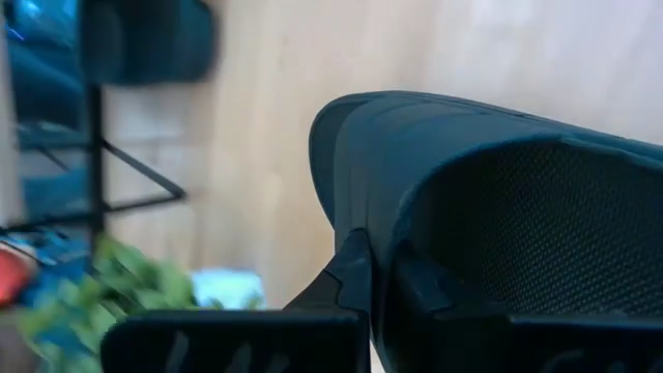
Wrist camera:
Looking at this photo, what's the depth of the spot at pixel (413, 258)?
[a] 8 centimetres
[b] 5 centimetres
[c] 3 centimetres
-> a
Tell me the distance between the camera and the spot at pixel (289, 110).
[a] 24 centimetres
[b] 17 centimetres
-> a
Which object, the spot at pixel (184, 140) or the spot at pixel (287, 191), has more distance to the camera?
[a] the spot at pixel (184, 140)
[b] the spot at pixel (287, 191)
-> a
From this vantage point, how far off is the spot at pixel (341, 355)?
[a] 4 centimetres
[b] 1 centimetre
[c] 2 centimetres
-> a
